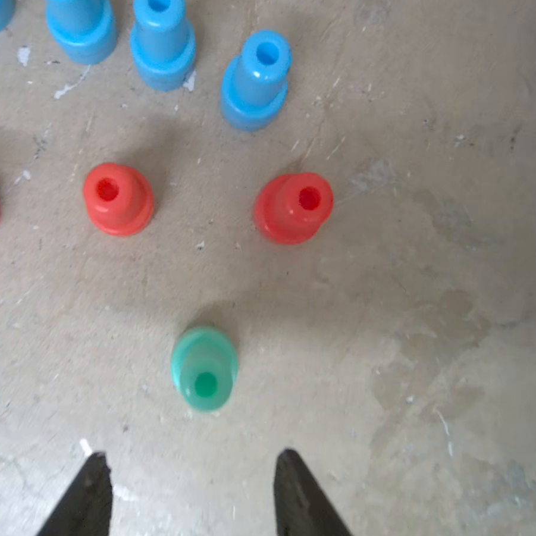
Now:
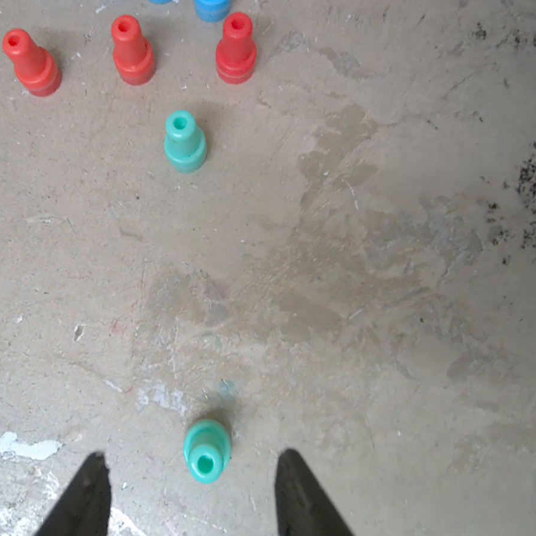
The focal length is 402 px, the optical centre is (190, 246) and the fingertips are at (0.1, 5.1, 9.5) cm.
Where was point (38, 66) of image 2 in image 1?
out of view
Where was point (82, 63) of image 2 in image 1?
[34, 190]
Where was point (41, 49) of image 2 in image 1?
out of view
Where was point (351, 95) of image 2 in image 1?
[455, 273]
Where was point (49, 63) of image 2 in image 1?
out of view
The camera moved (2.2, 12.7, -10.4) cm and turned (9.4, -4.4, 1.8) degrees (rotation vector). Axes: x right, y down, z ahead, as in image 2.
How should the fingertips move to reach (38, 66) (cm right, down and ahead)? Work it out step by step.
Match in image 1: out of view, so can't triangulate
Depth by eye ≈ 25.6 cm
Right of the camera ≈ -9.7 cm
Down from the camera ≈ -10.6 cm
Offset = (right, down, depth) - fingertips = (-9.7, -10.6, 25.6) - (0.1, 5.1, 9.5) = (-9.8, -15.7, 16.1) cm
Between the fingers? no
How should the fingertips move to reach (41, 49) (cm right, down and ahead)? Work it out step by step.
Match in image 1: out of view, so can't triangulate
Depth by eye ≈ 25.8 cm
Right of the camera ≈ -9.6 cm
Down from the camera ≈ -11.8 cm
Offset = (right, down, depth) - fingertips = (-9.6, -11.8, 25.8) - (0.1, 5.1, 9.5) = (-9.7, -16.9, 16.3) cm
Between the fingers? no
